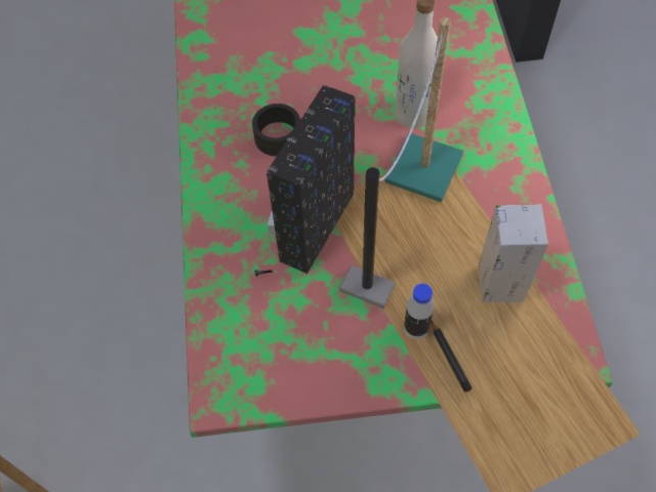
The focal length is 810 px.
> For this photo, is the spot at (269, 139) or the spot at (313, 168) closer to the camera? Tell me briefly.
Should be the spot at (313, 168).
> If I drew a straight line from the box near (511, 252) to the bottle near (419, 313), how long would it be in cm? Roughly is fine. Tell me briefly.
Looks like 17 cm.
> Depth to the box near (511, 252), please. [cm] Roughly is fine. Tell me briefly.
Approximately 127 cm.
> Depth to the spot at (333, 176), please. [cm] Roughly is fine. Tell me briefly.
It's 137 cm away.
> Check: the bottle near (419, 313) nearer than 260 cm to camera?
Yes
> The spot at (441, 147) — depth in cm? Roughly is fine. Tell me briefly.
Its depth is about 158 cm.
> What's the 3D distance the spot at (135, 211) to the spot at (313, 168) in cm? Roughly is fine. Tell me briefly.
roughly 148 cm
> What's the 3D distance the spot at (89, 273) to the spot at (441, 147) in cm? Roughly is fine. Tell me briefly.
Close to 135 cm.
